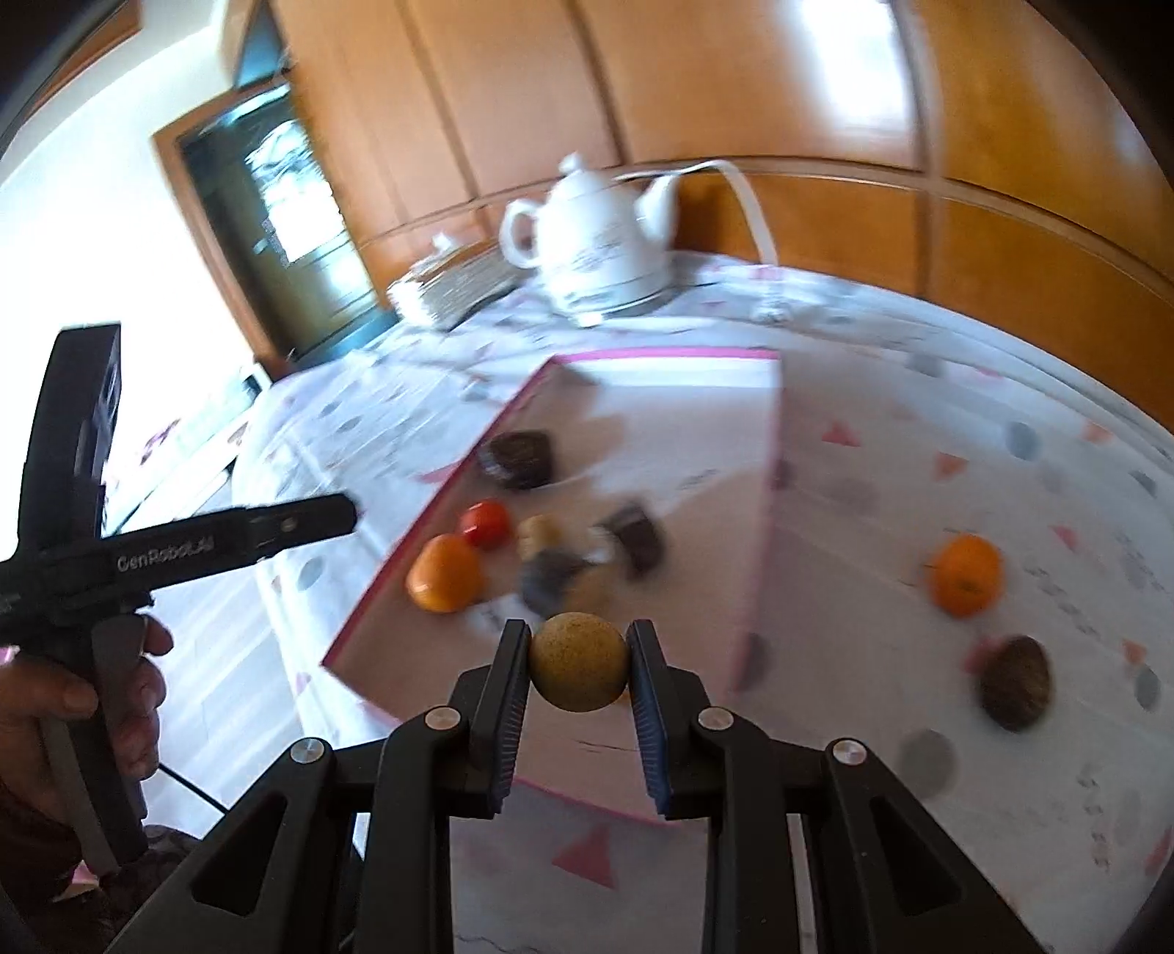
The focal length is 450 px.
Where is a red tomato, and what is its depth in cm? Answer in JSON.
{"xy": [486, 521], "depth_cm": 24.9}
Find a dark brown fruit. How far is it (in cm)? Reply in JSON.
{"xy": [519, 459], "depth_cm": 27.6}
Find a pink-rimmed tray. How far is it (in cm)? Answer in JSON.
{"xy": [666, 428], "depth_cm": 29.8}
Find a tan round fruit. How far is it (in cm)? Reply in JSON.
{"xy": [577, 654], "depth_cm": 10.0}
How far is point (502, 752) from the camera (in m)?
0.075
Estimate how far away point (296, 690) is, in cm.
25.8
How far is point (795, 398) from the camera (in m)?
0.289
